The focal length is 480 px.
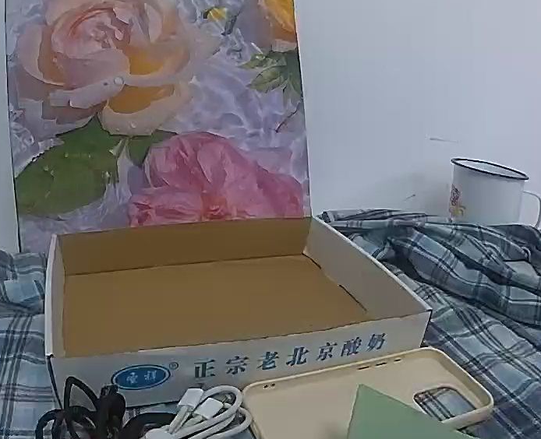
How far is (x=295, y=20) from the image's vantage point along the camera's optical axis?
0.490 m

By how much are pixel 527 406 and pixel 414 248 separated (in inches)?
7.88

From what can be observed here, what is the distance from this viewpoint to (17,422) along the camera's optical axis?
220 millimetres

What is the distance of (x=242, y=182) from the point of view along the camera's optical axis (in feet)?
1.568

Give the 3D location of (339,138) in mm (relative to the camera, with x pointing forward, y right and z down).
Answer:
(587, 87, -102)

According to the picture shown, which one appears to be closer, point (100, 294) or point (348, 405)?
point (348, 405)

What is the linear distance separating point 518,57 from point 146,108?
58.3 centimetres

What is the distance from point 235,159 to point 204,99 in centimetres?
6.7

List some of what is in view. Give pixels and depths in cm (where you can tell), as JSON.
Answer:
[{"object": "bundled white cable", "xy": [198, 420]}, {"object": "cream phone case", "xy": [312, 416], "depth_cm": 24.6}, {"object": "open cardboard box", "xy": [253, 361], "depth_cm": 25.5}, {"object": "black cable", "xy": [82, 420]}, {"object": "enamel mug", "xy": [487, 191], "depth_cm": 54.2}]

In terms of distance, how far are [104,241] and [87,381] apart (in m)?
0.180

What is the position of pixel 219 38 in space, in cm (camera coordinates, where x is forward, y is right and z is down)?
(46.4, -4.4, -18.6)

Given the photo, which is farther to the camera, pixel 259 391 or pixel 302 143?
pixel 302 143

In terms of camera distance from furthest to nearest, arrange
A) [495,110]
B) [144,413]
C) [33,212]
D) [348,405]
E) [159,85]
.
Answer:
[495,110] → [159,85] → [33,212] → [348,405] → [144,413]

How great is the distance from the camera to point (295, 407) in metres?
0.253

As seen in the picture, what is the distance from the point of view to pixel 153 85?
446mm

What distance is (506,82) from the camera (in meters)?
0.664

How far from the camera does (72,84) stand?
42.0 centimetres

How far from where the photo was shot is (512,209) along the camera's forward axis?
54.5 cm
